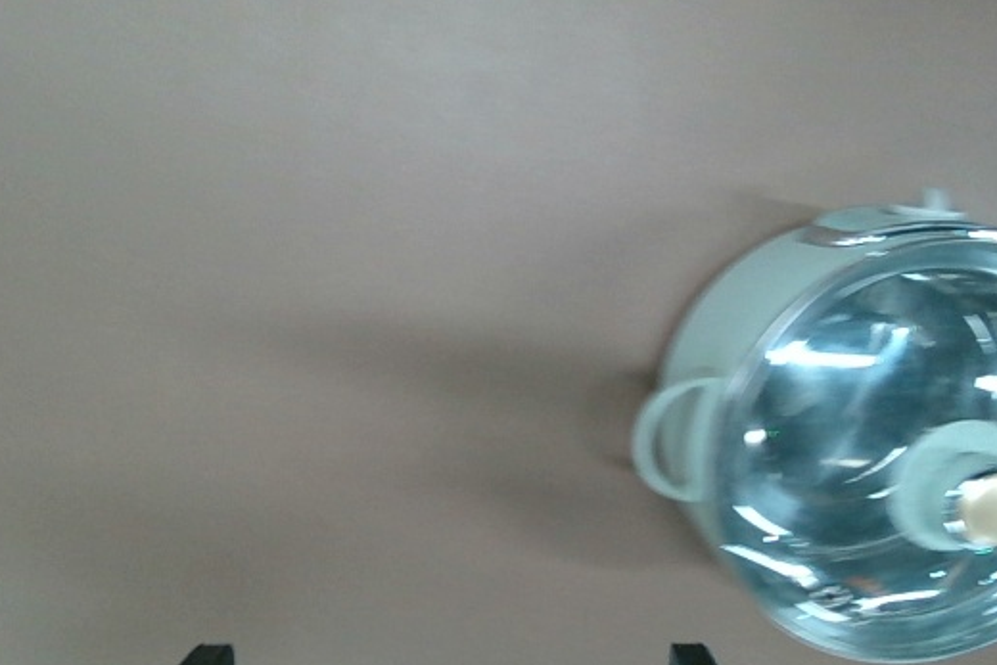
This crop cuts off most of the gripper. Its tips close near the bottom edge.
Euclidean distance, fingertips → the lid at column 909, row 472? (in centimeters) Roughly 28.8 centimeters.
